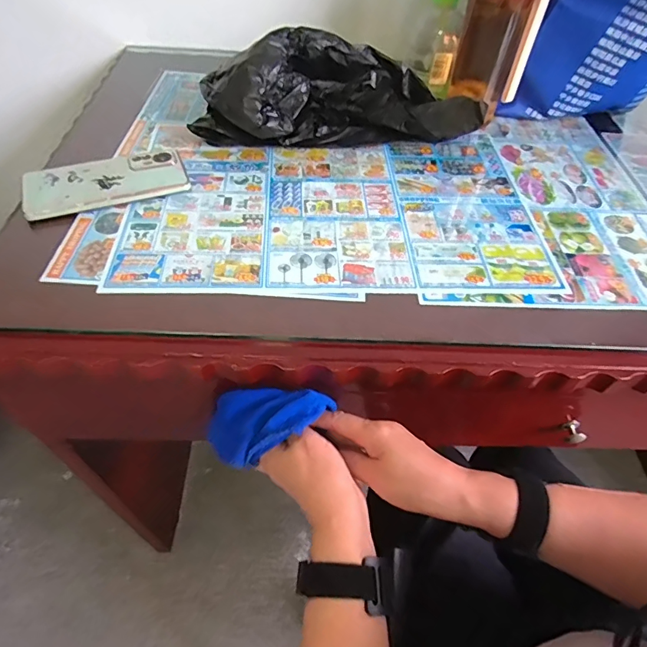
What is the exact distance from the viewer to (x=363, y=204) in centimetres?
50.1

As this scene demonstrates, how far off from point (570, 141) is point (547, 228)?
8.10 inches

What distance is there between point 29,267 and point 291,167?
0.971 feet

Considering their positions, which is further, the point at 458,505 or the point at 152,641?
the point at 152,641

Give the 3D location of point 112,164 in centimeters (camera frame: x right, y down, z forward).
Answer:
(-23.4, -17.6, 50.1)

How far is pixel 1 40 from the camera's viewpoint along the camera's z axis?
78.8 centimetres

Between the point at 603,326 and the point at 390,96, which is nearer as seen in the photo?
the point at 603,326

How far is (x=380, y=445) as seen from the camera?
0.360 meters

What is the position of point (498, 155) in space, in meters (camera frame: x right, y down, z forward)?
(0.224, -0.214, 0.578)

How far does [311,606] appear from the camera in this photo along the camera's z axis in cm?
31.0

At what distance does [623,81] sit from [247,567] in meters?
1.070

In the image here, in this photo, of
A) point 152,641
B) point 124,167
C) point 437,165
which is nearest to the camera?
point 124,167

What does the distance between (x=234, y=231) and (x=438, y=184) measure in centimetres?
24.7

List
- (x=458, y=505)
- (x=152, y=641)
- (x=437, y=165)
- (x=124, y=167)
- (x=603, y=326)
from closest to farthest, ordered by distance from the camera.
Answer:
(x=458, y=505), (x=603, y=326), (x=124, y=167), (x=437, y=165), (x=152, y=641)

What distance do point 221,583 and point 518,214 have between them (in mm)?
904

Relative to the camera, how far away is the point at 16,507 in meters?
1.009

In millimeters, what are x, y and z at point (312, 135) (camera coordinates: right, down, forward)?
(-14, -229, 550)

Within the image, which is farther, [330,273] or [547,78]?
[547,78]

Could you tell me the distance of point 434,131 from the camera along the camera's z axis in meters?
0.552

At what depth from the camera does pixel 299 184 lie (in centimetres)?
51.9

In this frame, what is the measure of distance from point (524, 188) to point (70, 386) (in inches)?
20.54

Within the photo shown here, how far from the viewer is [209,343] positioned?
1.249 ft

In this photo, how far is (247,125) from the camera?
0.525 metres
